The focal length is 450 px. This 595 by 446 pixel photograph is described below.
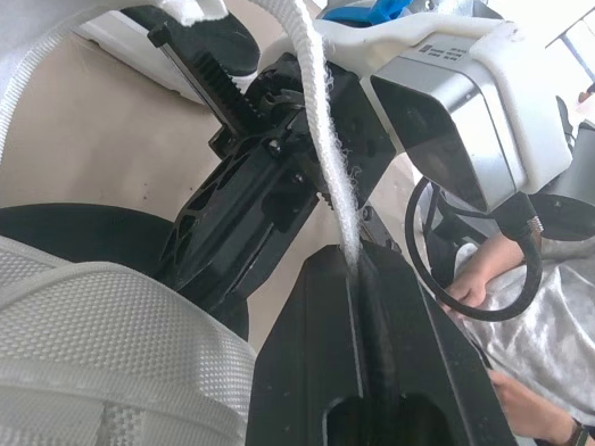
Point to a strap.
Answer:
(311, 106)

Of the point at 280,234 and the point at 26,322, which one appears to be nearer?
the point at 26,322

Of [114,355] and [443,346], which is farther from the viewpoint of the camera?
[114,355]

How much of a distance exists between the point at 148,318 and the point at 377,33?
104mm

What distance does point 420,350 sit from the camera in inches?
2.37

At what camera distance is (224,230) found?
0.14m

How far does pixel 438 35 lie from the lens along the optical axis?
4.82 inches

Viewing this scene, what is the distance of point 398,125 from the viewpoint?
137 mm

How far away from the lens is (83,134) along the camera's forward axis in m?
0.19

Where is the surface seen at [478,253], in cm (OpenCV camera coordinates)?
(38.6, 6.4, 93.9)

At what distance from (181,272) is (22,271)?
0.132 feet

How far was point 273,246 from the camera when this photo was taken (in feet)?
0.49

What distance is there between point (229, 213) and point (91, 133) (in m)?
0.09

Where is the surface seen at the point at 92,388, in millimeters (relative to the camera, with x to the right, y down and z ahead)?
(-38, 31, 83)

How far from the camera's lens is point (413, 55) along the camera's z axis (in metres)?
0.12

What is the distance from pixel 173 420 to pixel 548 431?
782 mm

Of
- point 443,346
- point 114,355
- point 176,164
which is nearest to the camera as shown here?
point 443,346

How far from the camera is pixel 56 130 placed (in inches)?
7.26
